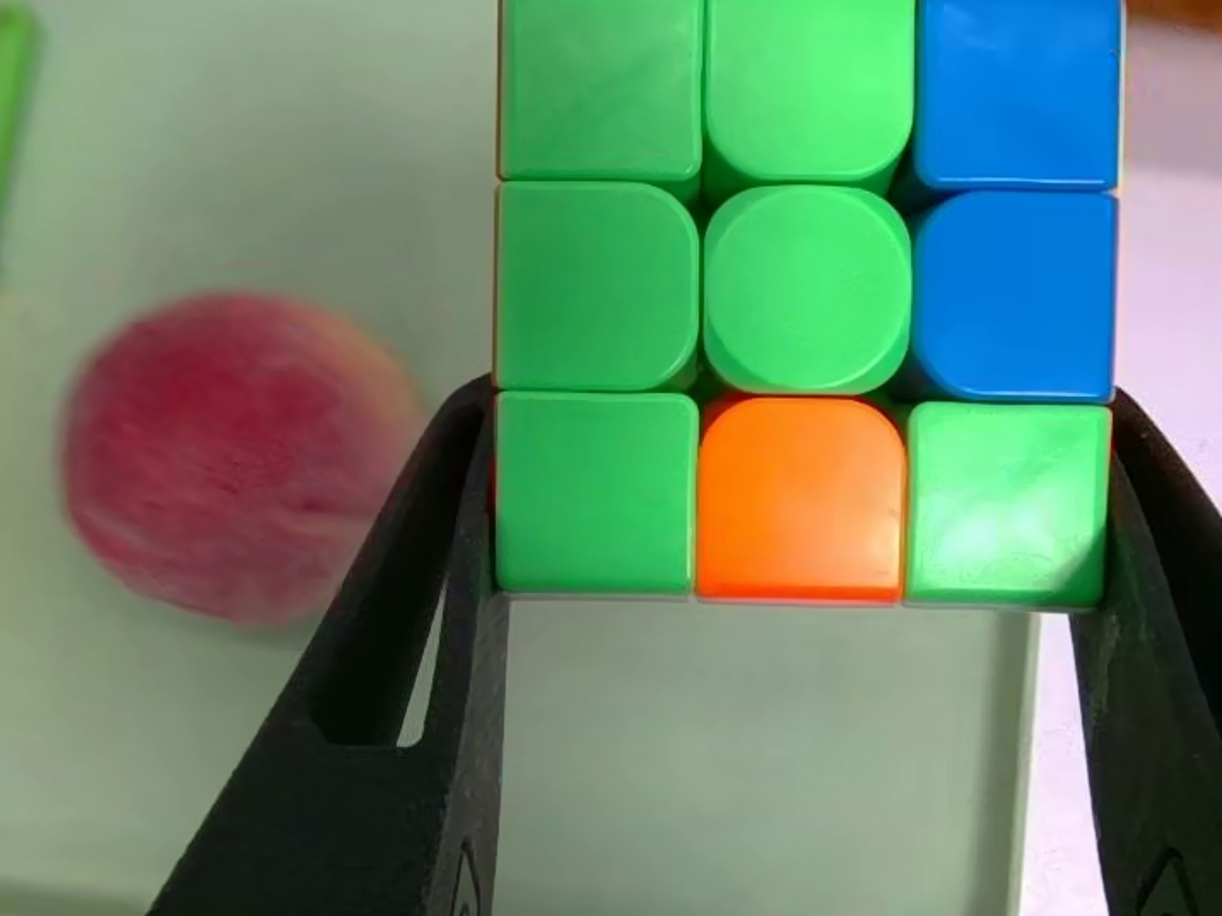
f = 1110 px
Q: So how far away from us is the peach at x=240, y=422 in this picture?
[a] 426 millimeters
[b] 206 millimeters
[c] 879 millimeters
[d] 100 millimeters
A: b
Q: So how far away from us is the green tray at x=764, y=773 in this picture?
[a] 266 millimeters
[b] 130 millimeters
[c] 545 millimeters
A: a
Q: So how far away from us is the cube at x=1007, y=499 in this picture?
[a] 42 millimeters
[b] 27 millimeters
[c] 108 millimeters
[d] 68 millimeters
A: c
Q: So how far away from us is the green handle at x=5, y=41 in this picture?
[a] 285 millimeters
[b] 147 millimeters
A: a
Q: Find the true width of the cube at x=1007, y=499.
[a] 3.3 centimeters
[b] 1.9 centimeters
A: b
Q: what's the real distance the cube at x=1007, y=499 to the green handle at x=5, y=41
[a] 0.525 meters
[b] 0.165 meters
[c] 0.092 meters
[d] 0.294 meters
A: d
